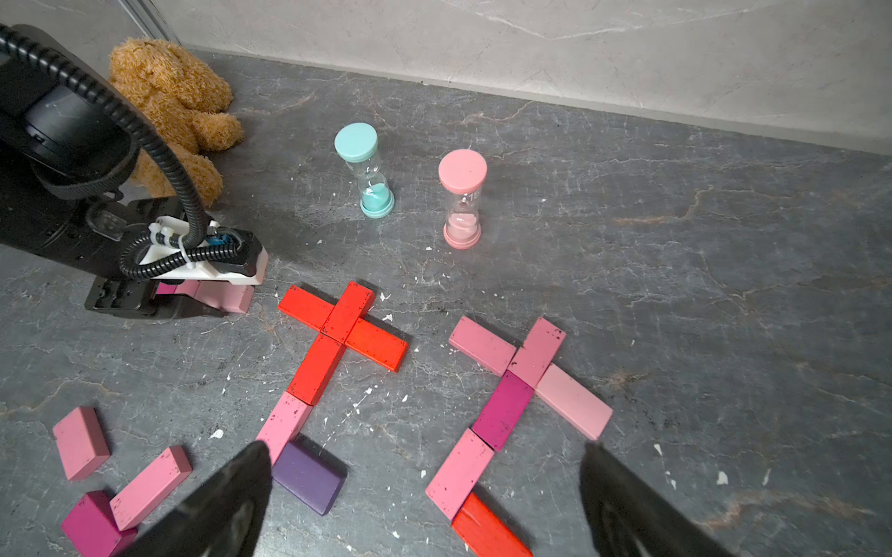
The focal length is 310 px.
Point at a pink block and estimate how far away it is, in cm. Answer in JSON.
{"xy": [156, 482], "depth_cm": 28.4}
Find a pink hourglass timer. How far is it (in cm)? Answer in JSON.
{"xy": [462, 165], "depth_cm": 28.5}
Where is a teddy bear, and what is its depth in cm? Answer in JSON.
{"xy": [172, 86], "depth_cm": 45.3}
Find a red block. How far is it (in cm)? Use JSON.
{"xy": [314, 374], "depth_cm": 30.6}
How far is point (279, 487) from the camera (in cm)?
28.2
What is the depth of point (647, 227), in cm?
34.8
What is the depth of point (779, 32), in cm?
33.8
